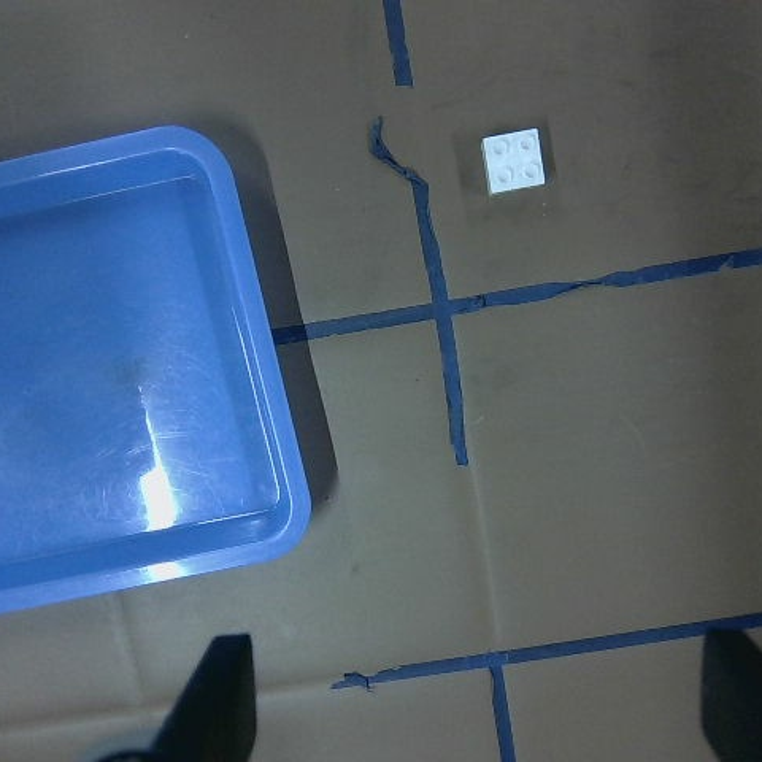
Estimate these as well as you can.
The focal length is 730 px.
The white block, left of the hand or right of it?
right
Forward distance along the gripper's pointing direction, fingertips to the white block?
approximately 282 millimetres
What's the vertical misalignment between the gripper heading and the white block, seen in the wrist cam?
162 millimetres up
